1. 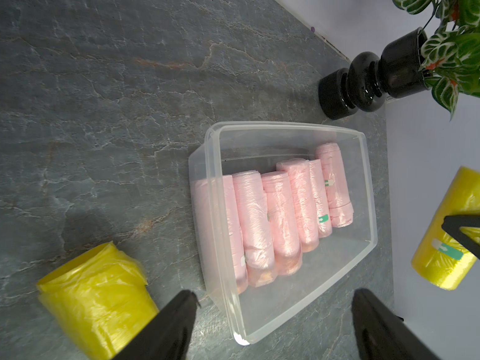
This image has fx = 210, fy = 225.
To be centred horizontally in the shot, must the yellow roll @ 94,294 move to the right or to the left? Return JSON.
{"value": "right"}

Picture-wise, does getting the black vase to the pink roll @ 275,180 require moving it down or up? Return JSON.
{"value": "down"}

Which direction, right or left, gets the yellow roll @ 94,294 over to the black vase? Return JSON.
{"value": "right"}

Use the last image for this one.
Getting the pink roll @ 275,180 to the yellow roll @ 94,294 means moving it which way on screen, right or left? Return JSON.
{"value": "left"}

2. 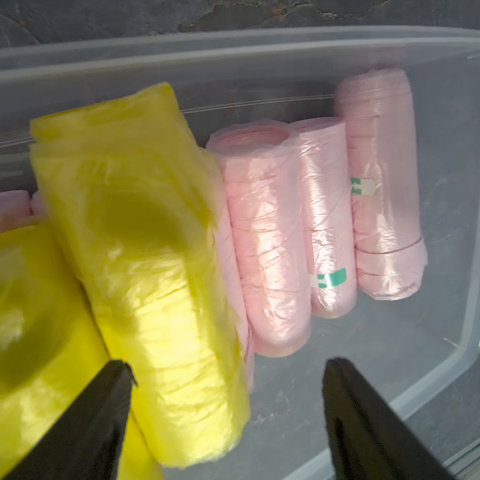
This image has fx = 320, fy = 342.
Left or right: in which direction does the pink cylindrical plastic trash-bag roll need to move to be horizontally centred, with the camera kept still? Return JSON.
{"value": "left"}

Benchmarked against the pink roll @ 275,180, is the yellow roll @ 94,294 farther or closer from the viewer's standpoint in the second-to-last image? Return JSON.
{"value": "closer"}

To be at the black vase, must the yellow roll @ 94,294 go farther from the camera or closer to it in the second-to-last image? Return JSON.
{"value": "farther"}

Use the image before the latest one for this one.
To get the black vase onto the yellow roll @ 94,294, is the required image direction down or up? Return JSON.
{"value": "down"}

